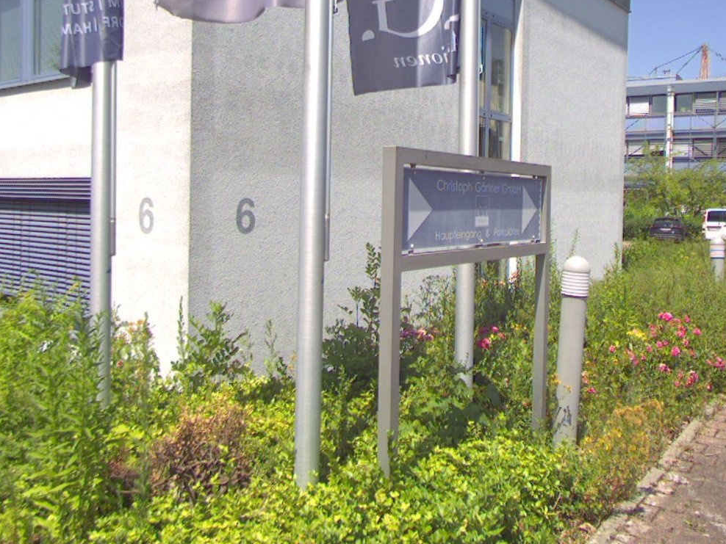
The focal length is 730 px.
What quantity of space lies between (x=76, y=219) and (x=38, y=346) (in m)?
1.83

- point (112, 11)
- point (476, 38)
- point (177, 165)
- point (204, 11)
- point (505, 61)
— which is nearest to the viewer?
point (204, 11)

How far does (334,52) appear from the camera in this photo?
3.08 metres

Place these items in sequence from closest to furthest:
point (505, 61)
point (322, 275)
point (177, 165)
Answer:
point (322, 275)
point (177, 165)
point (505, 61)

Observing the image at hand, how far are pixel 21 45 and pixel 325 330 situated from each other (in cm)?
583

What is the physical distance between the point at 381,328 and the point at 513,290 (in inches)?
144

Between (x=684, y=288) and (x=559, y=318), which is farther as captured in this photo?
(x=684, y=288)

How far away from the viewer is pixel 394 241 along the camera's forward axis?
9.26 feet

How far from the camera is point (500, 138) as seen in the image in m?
13.7

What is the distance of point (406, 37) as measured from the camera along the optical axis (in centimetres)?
445

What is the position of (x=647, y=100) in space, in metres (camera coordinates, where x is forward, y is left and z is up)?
(51.49, -20.39, 11.88)

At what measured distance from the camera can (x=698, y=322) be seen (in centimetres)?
641

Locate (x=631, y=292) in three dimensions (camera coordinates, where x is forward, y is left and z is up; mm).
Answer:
(7035, -2585, -184)

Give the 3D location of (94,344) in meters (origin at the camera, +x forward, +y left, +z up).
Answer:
(9.14, 3.32, -0.86)

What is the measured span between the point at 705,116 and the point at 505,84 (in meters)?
41.7

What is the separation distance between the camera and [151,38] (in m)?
8.04

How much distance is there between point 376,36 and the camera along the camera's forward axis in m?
4.47

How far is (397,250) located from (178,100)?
18.3 ft

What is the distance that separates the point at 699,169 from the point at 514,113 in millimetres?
32624

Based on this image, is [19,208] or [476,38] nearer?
[476,38]

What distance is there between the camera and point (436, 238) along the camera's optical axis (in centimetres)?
315

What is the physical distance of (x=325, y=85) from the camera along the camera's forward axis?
3.09m
